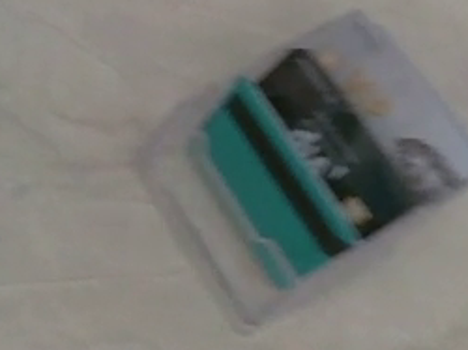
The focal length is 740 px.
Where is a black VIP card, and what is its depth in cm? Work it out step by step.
Position in the image: (328, 131)
Edge pixels: (279, 64), (391, 221)
Size in the image = sqrt((391 - 279)^2 + (221 - 64)^2) = 193 px
Physical size: about 9.0 cm
Depth = focal length * physical size / size in the image = 740 * 9.0 / 193 = 34.5 cm
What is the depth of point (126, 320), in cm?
34.1
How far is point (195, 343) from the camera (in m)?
0.342
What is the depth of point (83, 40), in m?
0.406
